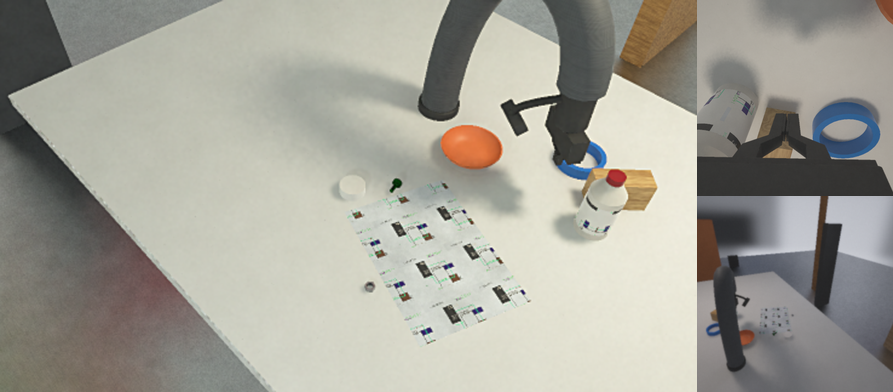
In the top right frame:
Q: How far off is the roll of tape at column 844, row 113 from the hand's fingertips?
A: 11.1 cm.
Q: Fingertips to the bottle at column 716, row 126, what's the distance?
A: 8.0 cm.
